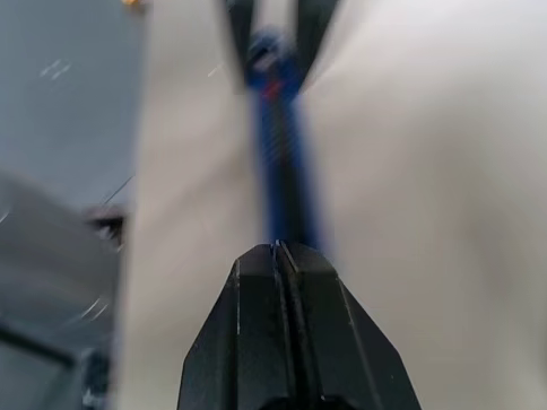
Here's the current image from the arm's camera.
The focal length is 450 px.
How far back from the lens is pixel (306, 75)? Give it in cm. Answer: 14.7
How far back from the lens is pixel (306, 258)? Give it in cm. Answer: 8.1
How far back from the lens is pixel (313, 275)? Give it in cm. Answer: 7.4
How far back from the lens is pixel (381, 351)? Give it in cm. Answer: 6.5
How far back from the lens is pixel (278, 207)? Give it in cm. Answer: 12.1
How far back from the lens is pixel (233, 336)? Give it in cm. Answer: 6.3
